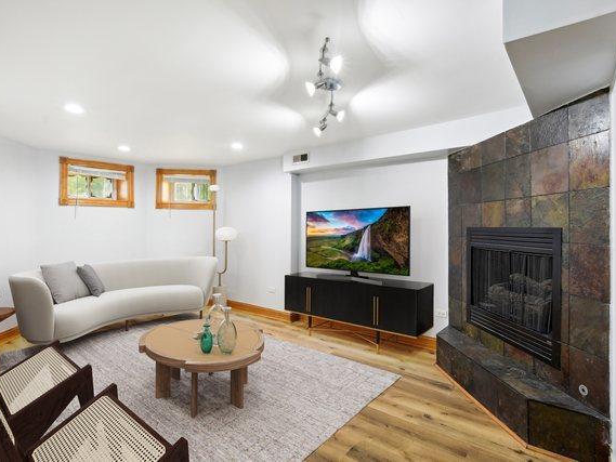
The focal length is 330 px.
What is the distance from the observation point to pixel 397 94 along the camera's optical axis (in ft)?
8.62

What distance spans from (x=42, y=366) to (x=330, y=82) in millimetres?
2458

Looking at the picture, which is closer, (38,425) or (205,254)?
(38,425)

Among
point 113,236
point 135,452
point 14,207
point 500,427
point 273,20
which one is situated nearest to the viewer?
point 135,452

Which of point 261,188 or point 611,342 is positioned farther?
point 261,188

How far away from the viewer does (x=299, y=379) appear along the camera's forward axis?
2871 mm

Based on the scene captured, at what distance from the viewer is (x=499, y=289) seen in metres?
2.64

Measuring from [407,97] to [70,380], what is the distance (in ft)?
9.45

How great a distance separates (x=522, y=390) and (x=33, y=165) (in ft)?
18.6

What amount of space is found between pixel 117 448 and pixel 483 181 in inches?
115

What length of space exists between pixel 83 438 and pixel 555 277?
105 inches

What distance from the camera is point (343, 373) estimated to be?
2.97 metres

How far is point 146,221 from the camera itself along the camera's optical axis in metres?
5.53

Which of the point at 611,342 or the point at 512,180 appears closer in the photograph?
the point at 611,342

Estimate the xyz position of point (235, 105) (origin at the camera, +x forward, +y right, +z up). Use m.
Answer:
(2.95, -0.63, 1.10)

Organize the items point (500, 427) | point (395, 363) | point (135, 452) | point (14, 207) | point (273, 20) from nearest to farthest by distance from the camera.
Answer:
point (135, 452), point (273, 20), point (500, 427), point (395, 363), point (14, 207)

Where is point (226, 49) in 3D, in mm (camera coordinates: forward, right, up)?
(2018, -483, 1087)

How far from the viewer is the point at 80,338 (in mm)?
3882

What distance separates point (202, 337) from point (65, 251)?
3.39 metres

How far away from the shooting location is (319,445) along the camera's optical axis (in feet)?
6.63

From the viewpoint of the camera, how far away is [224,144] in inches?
168

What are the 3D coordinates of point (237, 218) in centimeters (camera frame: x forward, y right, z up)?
(546, -113, 21)

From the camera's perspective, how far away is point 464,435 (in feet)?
6.85
